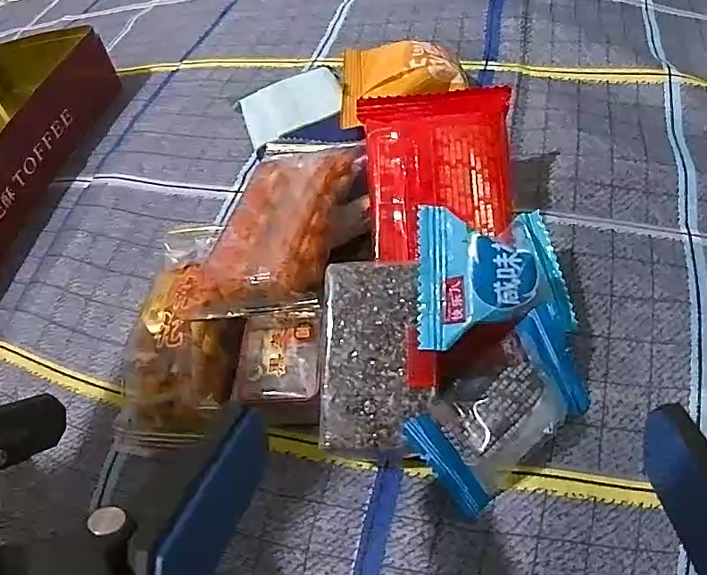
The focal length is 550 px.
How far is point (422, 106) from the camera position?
0.681 ft

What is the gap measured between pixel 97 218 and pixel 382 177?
0.16 metres

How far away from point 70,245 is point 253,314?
0.15 m

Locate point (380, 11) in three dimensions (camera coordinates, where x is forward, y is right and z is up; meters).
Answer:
(0.331, 0.013, 0.182)

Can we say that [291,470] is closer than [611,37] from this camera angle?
Yes

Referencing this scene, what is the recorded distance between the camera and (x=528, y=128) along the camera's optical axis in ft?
0.81

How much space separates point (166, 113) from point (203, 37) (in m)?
0.09

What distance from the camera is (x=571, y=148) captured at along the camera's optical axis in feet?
0.77

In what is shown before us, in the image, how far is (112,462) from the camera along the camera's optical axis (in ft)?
0.64

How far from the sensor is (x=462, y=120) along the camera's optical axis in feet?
0.66

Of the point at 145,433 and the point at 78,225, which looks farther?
the point at 78,225

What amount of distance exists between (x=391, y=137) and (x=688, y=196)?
0.438 ft

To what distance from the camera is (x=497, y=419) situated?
15.3 cm

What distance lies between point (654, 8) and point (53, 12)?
1.965 ft

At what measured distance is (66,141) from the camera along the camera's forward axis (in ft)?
1.01

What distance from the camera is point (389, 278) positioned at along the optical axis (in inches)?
6.60

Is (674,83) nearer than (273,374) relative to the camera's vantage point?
No

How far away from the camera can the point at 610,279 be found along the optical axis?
0.634 ft

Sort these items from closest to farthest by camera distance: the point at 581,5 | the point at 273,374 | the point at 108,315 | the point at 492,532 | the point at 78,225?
the point at 492,532, the point at 273,374, the point at 108,315, the point at 78,225, the point at 581,5

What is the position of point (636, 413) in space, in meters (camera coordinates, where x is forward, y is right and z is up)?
(0.165, 0.094, -0.045)

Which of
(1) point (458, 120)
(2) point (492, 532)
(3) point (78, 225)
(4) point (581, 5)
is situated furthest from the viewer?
(4) point (581, 5)

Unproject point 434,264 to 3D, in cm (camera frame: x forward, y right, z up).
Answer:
(16.4, 2.4, 0.7)

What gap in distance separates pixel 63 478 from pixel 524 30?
13.32 inches
